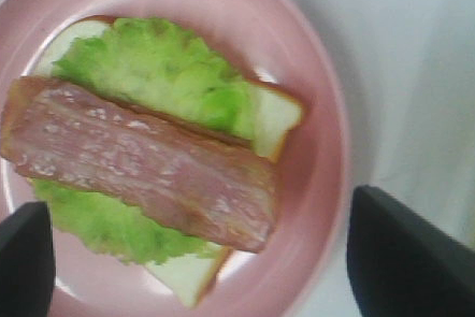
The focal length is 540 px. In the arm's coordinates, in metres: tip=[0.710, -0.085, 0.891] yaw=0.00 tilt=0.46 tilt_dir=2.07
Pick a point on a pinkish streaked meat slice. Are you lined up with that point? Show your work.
Pinkish streaked meat slice: at (205, 187)
Going straight down, the gripper lands at: (244, 177)
Error right in the picture ≈ -0.018 m
Error up in the picture ≈ -0.005 m
Picture right, in the arm's axes = (cos(yaw), sin(yaw)) = (cos(0.00), sin(0.00)) = (1.000, 0.000)
Picture up, in the arm's axes = (-sin(yaw), cos(yaw)) = (0.000, 1.000)
Move = error right * picture right + error up * picture up = -0.018 * (1.000, 0.000) + (-0.005) * (0.000, 1.000) = (-0.018, -0.005) m
New position = tip + move = (0.710, -0.085) + (-0.018, -0.005) = (0.692, -0.090) m
Length of the move = sqrt((-0.018)^2 + (-0.005)^2) = 0.019 m
Lined up (within 0.02 m)? 0.019 < 0.02, so yes
